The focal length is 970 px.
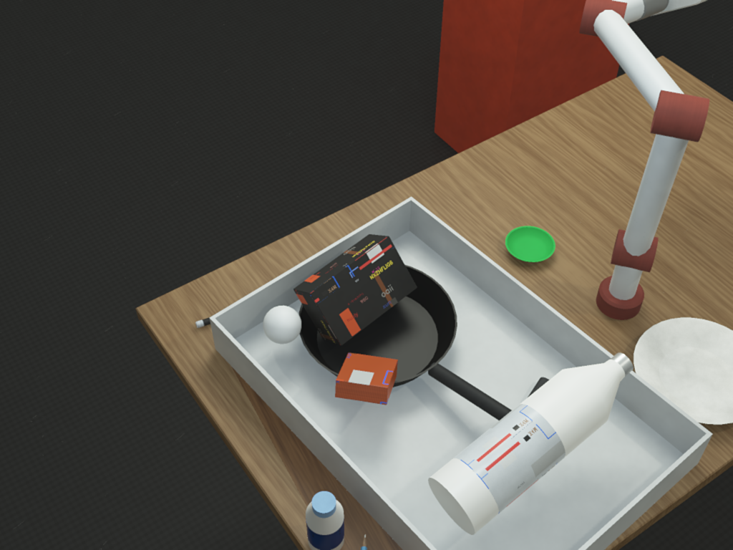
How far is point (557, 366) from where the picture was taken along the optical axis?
4.766ft

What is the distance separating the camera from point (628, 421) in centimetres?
138.8

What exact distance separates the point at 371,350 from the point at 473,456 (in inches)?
12.37

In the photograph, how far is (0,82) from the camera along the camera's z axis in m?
2.948

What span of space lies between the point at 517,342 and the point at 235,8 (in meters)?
2.113

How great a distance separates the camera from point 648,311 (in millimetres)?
1530

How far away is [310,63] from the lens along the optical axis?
3019mm

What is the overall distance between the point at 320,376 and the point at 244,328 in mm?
145

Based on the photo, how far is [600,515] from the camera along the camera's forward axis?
4.226ft

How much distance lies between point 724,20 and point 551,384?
2360 mm

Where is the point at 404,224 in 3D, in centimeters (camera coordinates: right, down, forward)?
(6.4, -8.5, 162.0)

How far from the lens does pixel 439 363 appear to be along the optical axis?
1.456m

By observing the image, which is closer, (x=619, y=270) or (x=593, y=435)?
(x=593, y=435)

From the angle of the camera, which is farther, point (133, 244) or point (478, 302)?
point (133, 244)

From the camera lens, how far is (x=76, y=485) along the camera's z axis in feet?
6.654

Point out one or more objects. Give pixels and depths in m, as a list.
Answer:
- ball [282,324]: 1.400 m

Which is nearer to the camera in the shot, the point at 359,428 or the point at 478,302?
the point at 359,428

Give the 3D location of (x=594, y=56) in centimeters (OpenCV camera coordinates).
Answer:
(59.4, -56.8, 251.6)
